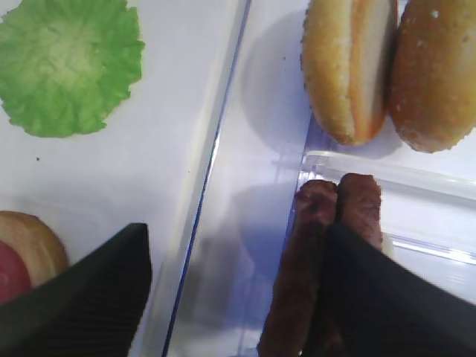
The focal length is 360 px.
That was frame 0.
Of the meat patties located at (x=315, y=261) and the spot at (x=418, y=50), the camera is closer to the meat patties located at (x=315, y=261).
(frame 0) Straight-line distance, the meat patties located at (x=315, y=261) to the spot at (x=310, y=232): 1.0 centimetres.
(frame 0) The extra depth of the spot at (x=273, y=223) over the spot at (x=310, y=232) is 9.4 centimetres.
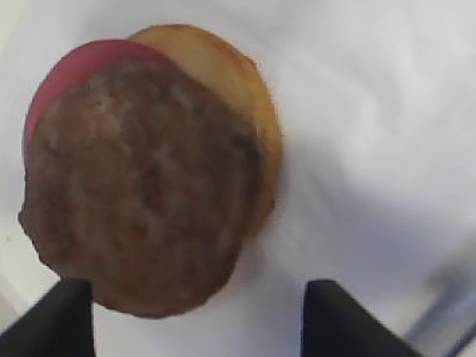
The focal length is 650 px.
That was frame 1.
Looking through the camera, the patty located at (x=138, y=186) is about 21.5 centimetres away.
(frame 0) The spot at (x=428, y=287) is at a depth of 7.9 centimetres.
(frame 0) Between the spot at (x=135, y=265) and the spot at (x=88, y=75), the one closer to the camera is the spot at (x=135, y=265).
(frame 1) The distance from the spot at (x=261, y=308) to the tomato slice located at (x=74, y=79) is 10.9 centimetres.
